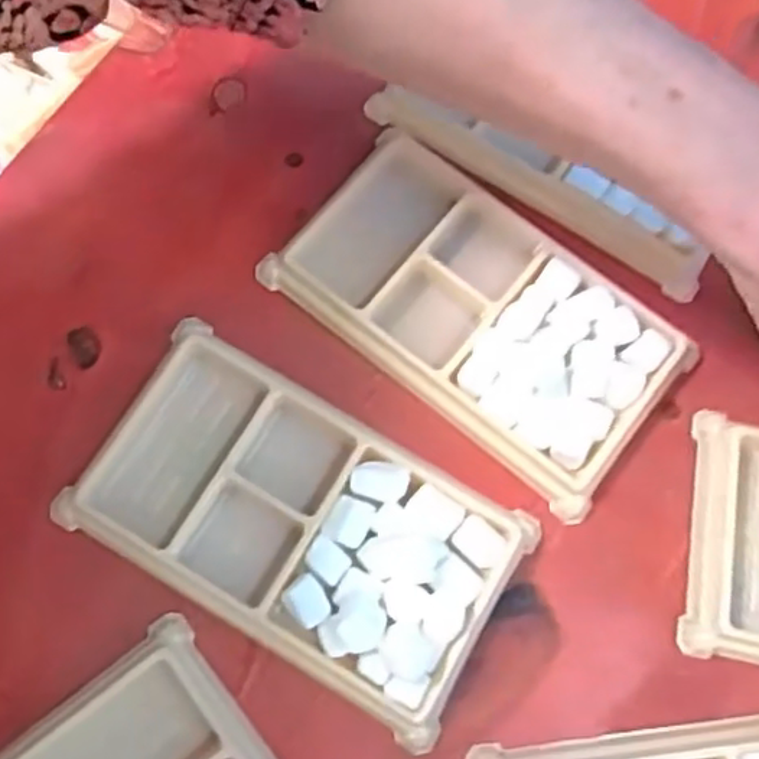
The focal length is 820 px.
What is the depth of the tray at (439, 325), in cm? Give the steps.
Opposite edges: (331, 197), (633, 436)
Actual size ≈ 13.4 cm
Size in pixels = √((633 − 331)² + (436 − 197)²) = 385 px
Depth = focal length × actual size / size in pixels = 820 × 13.4 / 385 = 28.5 cm
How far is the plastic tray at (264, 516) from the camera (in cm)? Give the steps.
Opposite edges: (125, 413), (479, 640)
Actual size ≈ 13.3 cm
Size in pixels = √((479 − 125)² + (640 − 413)²) = 421 px
Depth = focal length × actual size / size in pixels = 820 × 13.3 / 421 = 25.9 cm
